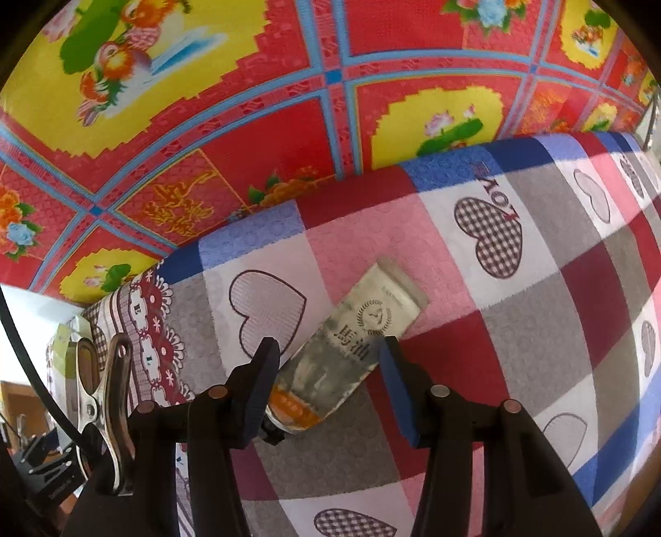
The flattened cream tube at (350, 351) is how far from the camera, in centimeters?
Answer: approximately 11.8 cm
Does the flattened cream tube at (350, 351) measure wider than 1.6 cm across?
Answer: yes
